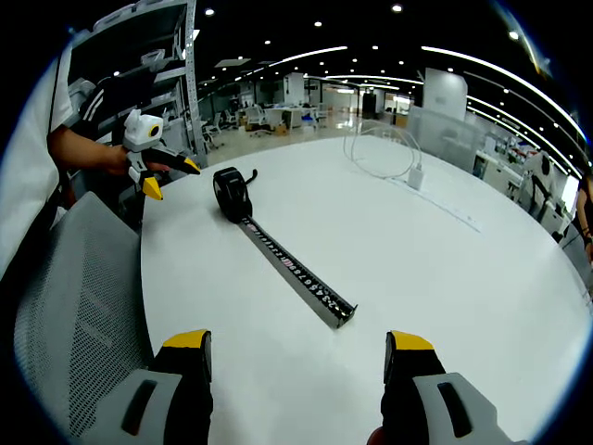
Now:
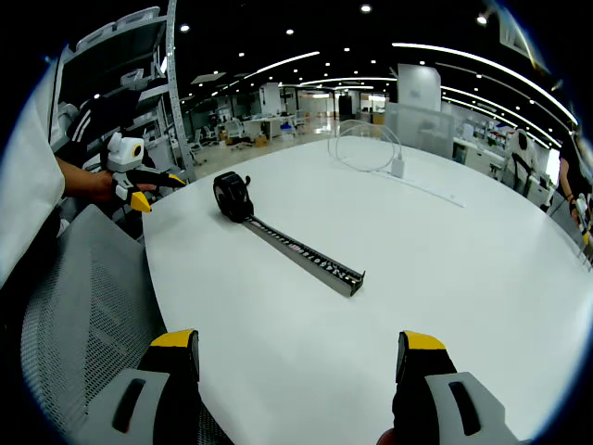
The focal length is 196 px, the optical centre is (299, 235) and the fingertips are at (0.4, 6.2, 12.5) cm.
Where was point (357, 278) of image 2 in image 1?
[347, 310]
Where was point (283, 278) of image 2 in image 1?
[270, 296]
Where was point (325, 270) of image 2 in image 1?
[314, 295]
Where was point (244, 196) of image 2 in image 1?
[242, 195]
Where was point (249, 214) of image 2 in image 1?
[247, 215]
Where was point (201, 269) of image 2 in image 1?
[189, 271]
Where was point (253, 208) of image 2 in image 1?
[252, 208]
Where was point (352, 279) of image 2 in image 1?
[342, 311]
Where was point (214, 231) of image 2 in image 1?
[209, 229]
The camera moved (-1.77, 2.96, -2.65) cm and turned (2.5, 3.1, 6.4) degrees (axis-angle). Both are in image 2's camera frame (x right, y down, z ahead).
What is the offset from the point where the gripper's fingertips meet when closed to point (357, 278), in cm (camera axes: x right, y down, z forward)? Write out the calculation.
Match in image 1: (347, 310)
Lens distortion: small
Without the rotation = (347, 310) rotated by (-2.5, -3.1, -6.4) degrees = (345, 314)
Shift in y = 314 - 278 = 36 px
Pixels from centre = 314 - 235 = 79 px
Depth = (focal length * move down - pixels from centre * move ahead) / shift = (196 * 2.96 - 79 * (-2.65)) / 36 = (580.16 - (-209.35)) / 36 = 789.51 / 36 = 21.9 cm
Right of the camera ≈ 6.7 cm
Down from the camera ≈ 5.1 cm
Offset = (right, down, depth) - fingertips = (6.7, 5.1, 21.9) - (0.4, 6.2, 12.5) = (6.3, -1.1, 9.4) cm
Would closing now pinch that exact spot? no
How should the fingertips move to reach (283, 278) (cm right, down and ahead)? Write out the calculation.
Match in image 1: (270, 296)
Lens distortion: small
Without the rotation = (270, 296) rotated by (-2.5, -3.1, -6.4) degrees = (266, 310)
Shift in y = 310 - 278 = 32 px
Pixels from centre = 310 - 235 = 75 px
Depth = (focal length * move down - pixels from centre * move ahead) / shift = (196 * 2.96 - 75 * (-2.65)) / 32 = (580.16 - (-198.75)) / 32 = 778.91 / 32 = 24.3 cm
Right of the camera ≈ -2.0 cm
Down from the camera ≈ 5.5 cm
Offset = (right, down, depth) - fingertips = (-2.0, 5.5, 24.3) - (0.4, 6.2, 12.5) = (-2.4, -0.7, 11.8) cm
Would closing now pinch that exact spot? no
